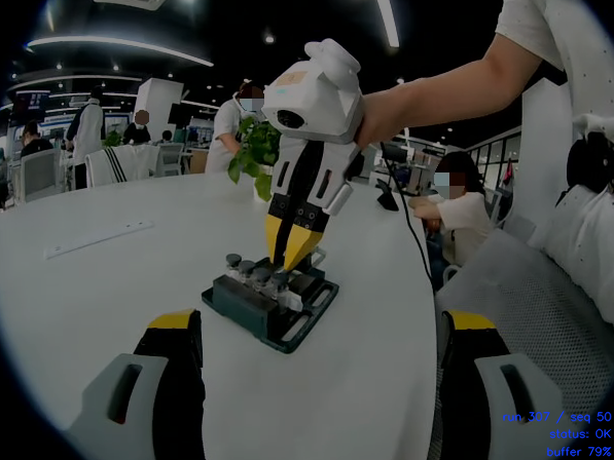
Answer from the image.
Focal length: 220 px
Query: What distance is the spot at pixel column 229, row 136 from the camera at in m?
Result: approx. 1.316 m
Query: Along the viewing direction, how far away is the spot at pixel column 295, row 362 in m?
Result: approx. 0.190 m
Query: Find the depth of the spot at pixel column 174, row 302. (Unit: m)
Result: approx. 0.229 m
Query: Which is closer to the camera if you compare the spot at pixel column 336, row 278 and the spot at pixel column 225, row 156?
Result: the spot at pixel column 336, row 278
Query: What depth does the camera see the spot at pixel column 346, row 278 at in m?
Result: approx. 0.361 m
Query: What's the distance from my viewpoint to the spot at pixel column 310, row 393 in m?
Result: approx. 0.156 m
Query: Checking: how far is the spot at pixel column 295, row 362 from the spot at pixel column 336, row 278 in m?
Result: approx. 0.186 m
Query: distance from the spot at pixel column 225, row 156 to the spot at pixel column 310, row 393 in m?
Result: approx. 1.612 m
